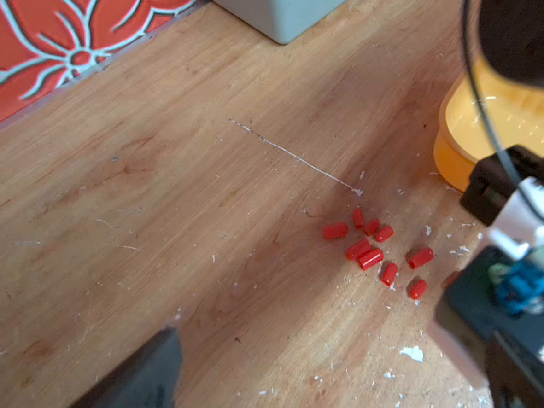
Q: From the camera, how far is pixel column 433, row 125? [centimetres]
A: 32.6 cm
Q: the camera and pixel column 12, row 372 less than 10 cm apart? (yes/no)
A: No
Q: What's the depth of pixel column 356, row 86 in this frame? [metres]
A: 0.365 m
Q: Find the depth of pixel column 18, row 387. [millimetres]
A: 290 mm
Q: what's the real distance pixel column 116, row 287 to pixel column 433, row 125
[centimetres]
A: 35.3 cm
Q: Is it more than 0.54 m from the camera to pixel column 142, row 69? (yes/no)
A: No
